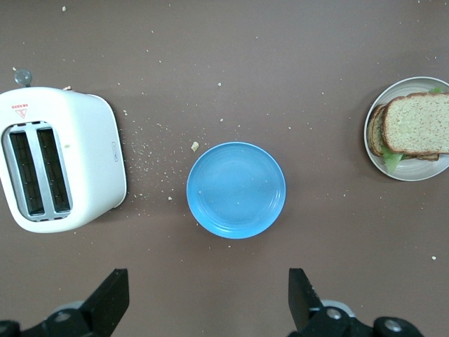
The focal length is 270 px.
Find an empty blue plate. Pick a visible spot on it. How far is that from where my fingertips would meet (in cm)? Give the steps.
Where the fingertips would meet: pixel (209, 274), depth ~ 16.4 cm
Empty blue plate: pixel (237, 189), depth ~ 55.9 cm
Forward = object depth - fingertip depth = 55.9 - 16.4 = 39.5 cm
Right of the fingertips ~ 3.2 cm
Down from the fingertips ~ -2.5 cm
Straight-line distance = sqrt(forward**2 + right**2 + down**2) = sqrt(39.5**2 + 3.2**2 + (-2.5)**2) = 39.7 cm
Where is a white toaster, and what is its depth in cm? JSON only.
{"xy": [59, 158], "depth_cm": 39.6}
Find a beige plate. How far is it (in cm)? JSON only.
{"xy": [414, 173], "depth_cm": 53.8}
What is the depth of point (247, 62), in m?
0.524
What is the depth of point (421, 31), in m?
0.509
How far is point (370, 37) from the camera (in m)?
0.513
